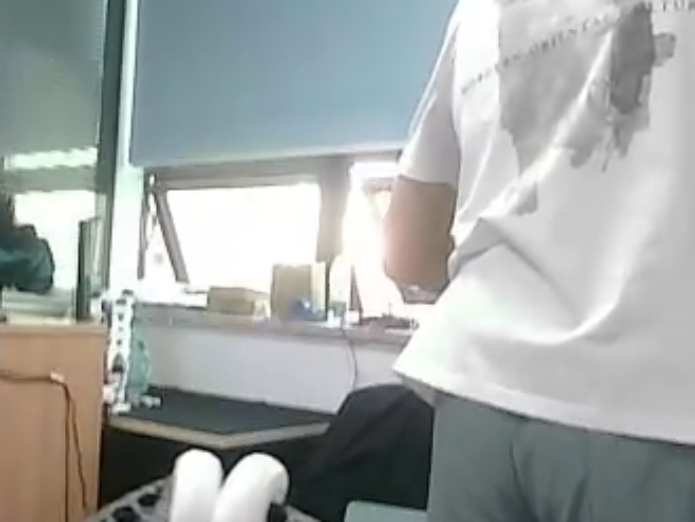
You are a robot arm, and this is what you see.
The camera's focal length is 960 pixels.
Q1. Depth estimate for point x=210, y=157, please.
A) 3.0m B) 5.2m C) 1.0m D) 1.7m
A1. A) 3.0m

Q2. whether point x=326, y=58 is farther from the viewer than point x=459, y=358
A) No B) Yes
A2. B) Yes

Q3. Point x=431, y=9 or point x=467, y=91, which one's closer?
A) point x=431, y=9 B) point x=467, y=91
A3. B) point x=467, y=91

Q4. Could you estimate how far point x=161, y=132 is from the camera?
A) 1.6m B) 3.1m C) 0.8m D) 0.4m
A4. B) 3.1m

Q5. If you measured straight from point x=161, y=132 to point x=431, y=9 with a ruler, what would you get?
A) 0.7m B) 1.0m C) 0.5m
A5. B) 1.0m

